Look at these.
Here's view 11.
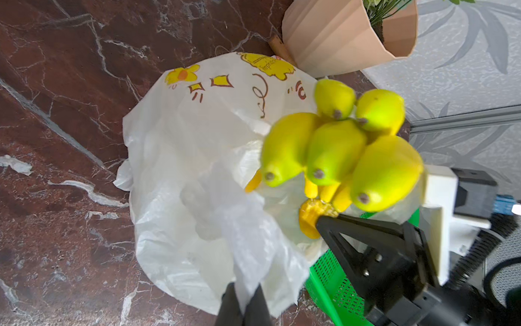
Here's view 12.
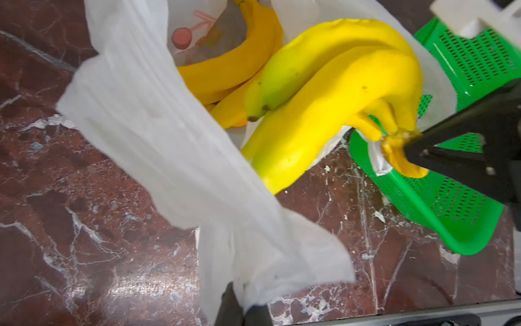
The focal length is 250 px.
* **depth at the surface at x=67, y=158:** 27.4 cm
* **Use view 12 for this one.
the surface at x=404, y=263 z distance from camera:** 47.7 cm
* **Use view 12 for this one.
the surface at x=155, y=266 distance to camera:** 30.9 cm
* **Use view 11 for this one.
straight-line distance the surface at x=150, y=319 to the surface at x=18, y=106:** 29.4 cm
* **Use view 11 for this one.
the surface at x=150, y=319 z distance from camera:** 34.0 cm
